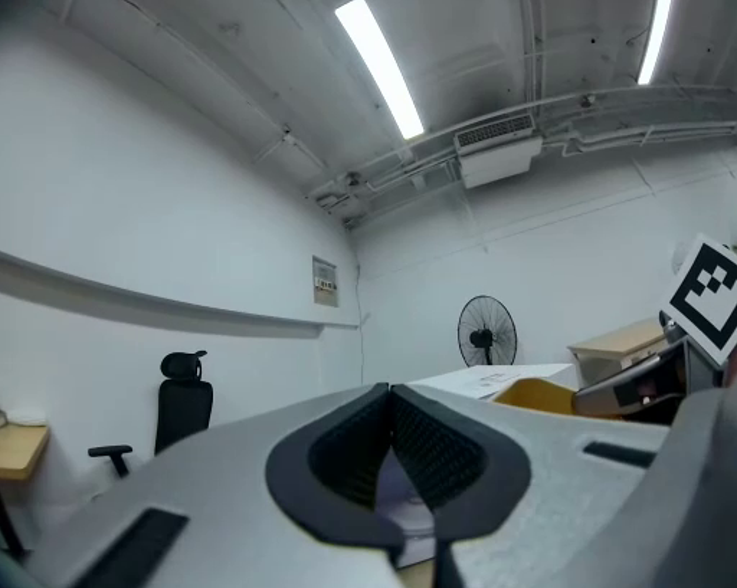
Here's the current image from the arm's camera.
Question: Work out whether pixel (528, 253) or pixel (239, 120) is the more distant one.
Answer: pixel (528, 253)

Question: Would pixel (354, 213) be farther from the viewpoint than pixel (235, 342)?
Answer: Yes.

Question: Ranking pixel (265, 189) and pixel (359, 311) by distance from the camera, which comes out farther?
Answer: pixel (359, 311)

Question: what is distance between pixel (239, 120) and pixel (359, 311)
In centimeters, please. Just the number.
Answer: 261

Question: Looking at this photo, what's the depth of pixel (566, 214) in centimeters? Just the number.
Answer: 192

